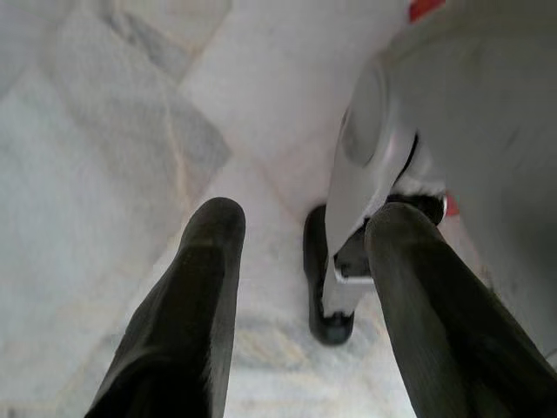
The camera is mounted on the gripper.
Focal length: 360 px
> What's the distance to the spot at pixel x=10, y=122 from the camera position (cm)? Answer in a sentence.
The z-distance from the camera to the spot at pixel x=10, y=122 is 53.5 centimetres.
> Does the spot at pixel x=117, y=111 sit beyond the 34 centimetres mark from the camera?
Yes
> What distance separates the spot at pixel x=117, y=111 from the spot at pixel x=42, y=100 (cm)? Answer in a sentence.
The straight-line distance between the spot at pixel x=117, y=111 and the spot at pixel x=42, y=100 is 11.7 centimetres.
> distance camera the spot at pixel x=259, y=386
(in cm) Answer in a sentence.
The distance between the lens and the spot at pixel x=259, y=386 is 51.9 centimetres.
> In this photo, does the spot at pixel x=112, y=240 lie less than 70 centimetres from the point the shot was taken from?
Yes
